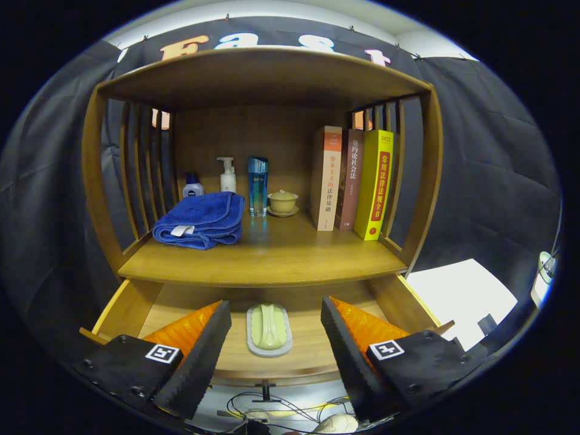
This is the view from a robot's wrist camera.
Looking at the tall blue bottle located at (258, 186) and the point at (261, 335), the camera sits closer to the point at (261, 335).
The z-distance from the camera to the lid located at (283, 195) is 53.4cm.
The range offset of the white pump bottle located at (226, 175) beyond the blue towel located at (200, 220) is 14.9cm.
